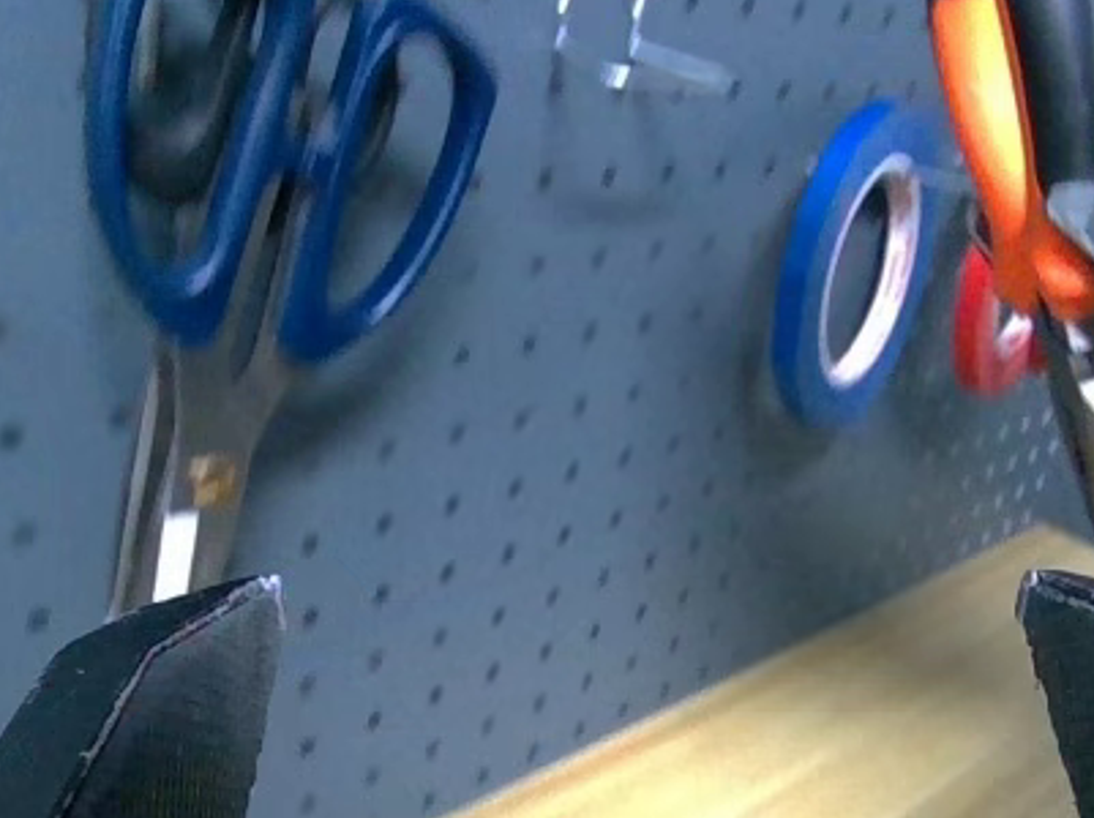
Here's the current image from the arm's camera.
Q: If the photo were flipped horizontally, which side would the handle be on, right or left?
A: right
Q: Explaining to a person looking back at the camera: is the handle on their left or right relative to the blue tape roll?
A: right
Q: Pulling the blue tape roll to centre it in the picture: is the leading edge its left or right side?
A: left
